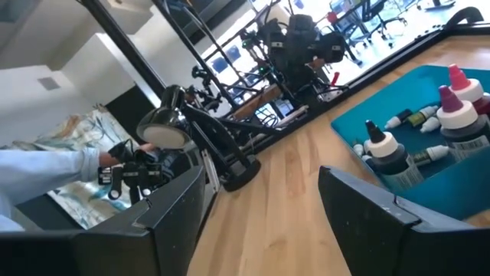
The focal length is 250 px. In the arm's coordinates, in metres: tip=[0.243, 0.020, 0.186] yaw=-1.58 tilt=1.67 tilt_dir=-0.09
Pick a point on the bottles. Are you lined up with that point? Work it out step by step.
Bottles: pixel (458, 113)
Going straight down, the gripper lands: below the picture
Gap right in the picture ≈ 0.154 m
Gap up in the picture ≈ 0.121 m
Picture right, in the arm's axes = (cos(yaw), sin(yaw)) = (cos(-1.58), sin(-1.58)) = (-0.009, -1.000)
Picture up, in the arm's axes = (-sin(yaw), cos(yaw)) = (1.000, -0.009)
Move = gap right × picture right + gap up × picture up = 0.154 × (-0.009, -1.000) + 0.121 × (1.000, -0.009) = (0.120, -0.155) m
New position = tip + move = (0.243, 0.020) + (0.120, -0.155) = (0.363, -0.135) m
Length of the move = √(0.120² + (-0.155)²) = 0.196 m
Lined up (within 0.02 m)? 0.196 ≥ 0.02, so no
